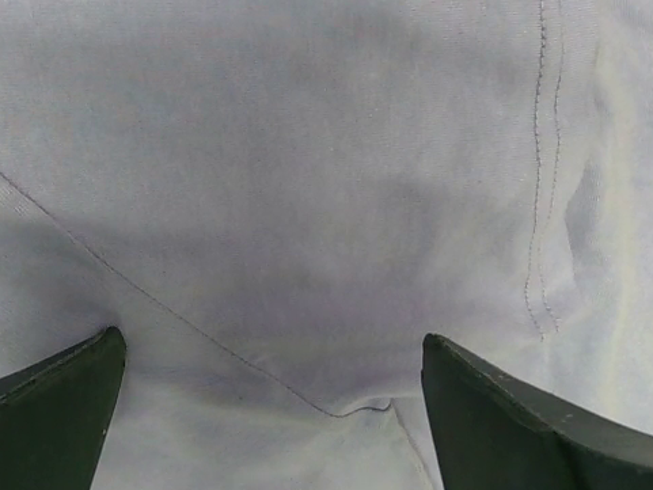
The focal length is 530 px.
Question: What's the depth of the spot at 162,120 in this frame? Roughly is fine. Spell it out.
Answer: thirteen centimetres

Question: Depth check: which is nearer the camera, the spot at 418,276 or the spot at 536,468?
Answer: the spot at 536,468

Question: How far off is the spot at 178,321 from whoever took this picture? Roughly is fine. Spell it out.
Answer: fifteen centimetres

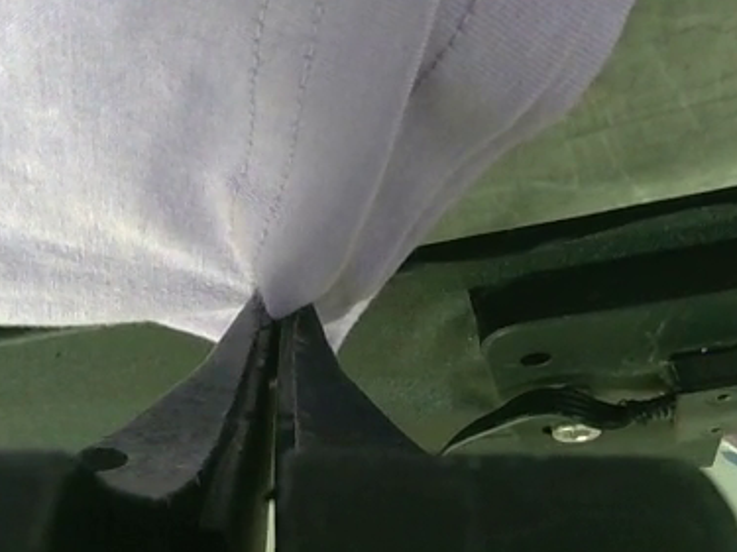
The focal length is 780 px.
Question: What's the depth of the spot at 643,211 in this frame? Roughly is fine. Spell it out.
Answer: fourteen centimetres

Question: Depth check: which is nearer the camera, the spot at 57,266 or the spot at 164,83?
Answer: the spot at 164,83

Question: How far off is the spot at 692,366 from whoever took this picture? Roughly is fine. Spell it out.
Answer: seventeen centimetres

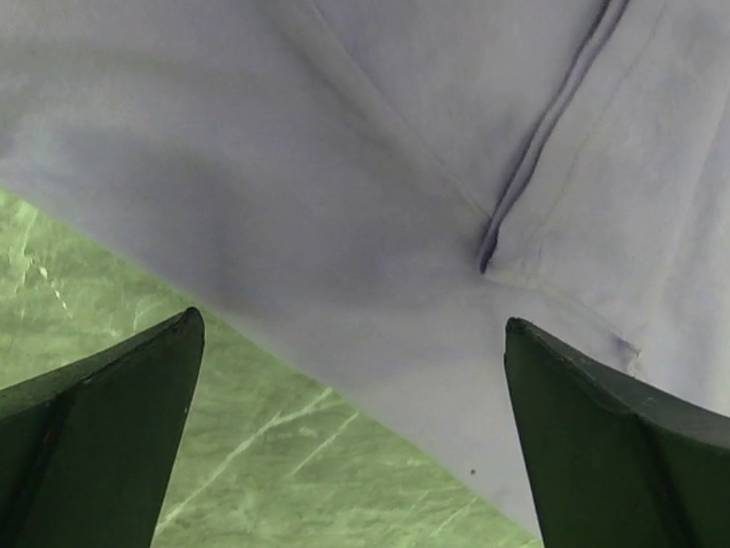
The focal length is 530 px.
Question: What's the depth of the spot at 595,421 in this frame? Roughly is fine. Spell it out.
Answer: nine centimetres

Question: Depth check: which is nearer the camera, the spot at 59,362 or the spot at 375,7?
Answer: the spot at 375,7

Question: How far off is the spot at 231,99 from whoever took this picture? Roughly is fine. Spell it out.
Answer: fifteen centimetres

